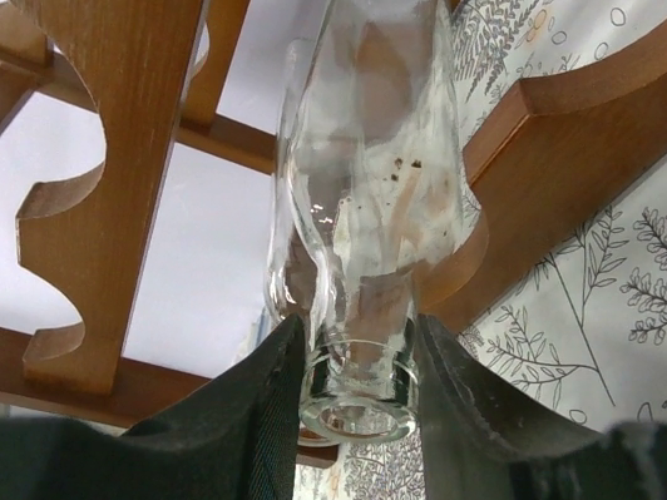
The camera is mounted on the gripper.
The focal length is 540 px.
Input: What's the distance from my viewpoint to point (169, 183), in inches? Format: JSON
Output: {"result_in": 20.8}
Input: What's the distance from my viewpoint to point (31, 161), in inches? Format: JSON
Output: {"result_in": 20.4}
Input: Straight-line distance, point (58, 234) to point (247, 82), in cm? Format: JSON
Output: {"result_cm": 30.2}
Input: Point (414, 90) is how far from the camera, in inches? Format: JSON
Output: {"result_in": 6.0}
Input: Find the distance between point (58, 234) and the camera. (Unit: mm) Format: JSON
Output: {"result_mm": 168}
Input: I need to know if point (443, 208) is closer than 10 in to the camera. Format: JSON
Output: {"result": true}
